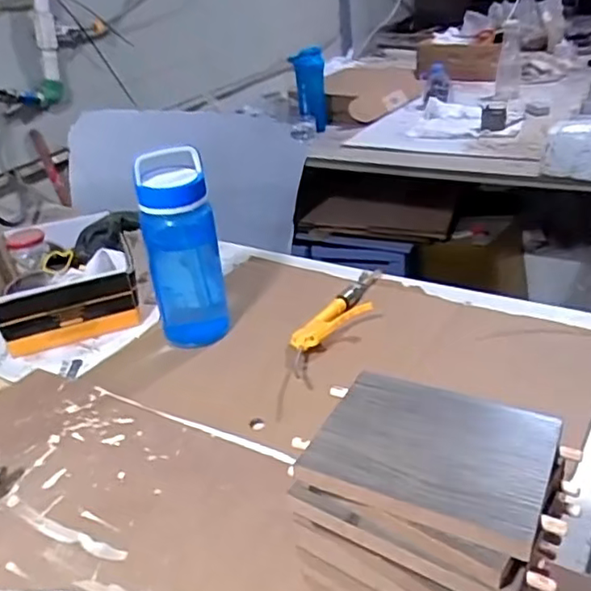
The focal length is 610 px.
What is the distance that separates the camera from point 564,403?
80.5 cm

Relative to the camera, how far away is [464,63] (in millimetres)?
2423

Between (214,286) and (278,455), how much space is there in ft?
1.143

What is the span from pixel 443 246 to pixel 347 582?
1448mm

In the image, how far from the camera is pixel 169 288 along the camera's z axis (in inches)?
35.81

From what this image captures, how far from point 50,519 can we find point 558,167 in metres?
1.201

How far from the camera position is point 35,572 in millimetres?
576

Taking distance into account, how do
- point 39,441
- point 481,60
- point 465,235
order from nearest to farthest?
1. point 39,441
2. point 465,235
3. point 481,60

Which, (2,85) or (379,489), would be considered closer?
(379,489)

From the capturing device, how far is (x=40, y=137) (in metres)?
1.534

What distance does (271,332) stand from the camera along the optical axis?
0.969 m

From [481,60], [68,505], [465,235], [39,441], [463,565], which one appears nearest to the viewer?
[463,565]

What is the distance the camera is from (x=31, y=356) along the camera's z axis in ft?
3.109

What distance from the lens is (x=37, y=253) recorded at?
3.598ft

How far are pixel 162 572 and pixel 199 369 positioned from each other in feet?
1.156

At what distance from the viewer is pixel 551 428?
41.7cm

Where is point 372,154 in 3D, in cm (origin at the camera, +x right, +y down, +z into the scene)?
(21.5, -39.3, 169.1)

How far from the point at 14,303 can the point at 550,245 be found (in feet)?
5.357

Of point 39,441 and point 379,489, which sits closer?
point 379,489

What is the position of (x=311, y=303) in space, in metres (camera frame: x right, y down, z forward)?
(0.027, 0.013, 1.028)

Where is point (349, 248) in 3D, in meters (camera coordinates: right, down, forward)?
(0.169, -0.146, 1.876)

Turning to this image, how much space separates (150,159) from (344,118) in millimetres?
1249
